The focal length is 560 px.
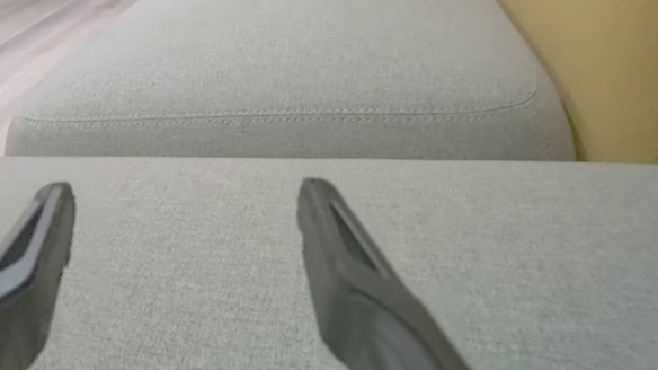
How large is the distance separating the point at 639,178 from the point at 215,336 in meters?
0.243

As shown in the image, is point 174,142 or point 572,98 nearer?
point 174,142

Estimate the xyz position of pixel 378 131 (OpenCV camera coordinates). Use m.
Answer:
(0.039, -0.046, 0.498)

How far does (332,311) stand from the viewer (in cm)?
8.9

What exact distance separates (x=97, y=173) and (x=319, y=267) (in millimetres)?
292

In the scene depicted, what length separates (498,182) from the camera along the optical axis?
32.9 centimetres

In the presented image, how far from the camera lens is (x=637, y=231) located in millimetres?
280

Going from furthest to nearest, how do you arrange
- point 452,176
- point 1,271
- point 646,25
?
1. point 646,25
2. point 452,176
3. point 1,271

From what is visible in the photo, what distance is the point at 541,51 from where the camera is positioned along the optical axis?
0.653m

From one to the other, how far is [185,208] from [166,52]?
33.8 cm

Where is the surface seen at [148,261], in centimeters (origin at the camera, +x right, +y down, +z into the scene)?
(-8.4, 3.7, 25.2)

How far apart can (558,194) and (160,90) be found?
0.362m

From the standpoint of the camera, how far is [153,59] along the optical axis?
0.571 m

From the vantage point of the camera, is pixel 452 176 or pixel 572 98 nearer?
pixel 452 176

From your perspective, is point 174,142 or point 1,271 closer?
point 1,271

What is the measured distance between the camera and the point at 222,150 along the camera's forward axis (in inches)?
19.91

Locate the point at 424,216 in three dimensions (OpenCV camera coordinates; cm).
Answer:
(4.4, 1.5, 29.1)

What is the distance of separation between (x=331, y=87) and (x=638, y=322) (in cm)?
33.3

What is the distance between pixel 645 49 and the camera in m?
0.459

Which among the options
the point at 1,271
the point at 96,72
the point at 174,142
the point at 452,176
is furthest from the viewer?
the point at 96,72

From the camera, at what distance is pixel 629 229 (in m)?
0.282

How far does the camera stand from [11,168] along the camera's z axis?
14.12 inches
